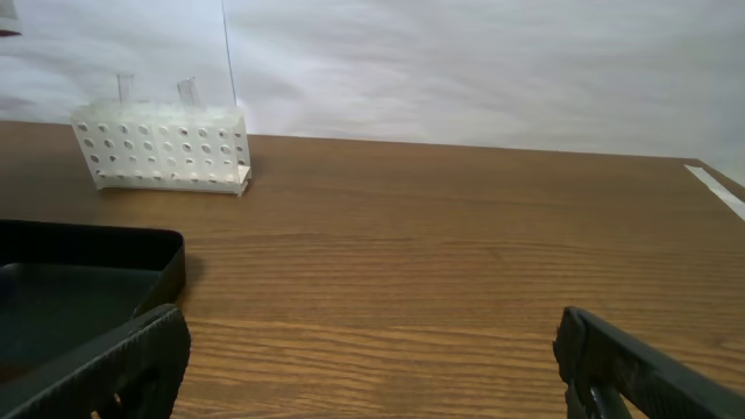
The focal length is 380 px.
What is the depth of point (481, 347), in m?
0.298
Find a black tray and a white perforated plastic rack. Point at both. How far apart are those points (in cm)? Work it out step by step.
Black tray: pixel (86, 274), depth ≈ 33.7 cm
White perforated plastic rack: pixel (156, 146), depth ≈ 43.5 cm
Offset across the image ≈ 13.1 cm
Depth offset = 43.5 - 33.7 = 9.8 cm
Straight-line distance = √(offset across the image² + depth offset²) = √(13.1² + 9.8²) = 16.4 cm
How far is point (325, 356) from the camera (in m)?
0.283
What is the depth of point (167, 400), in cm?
9.1
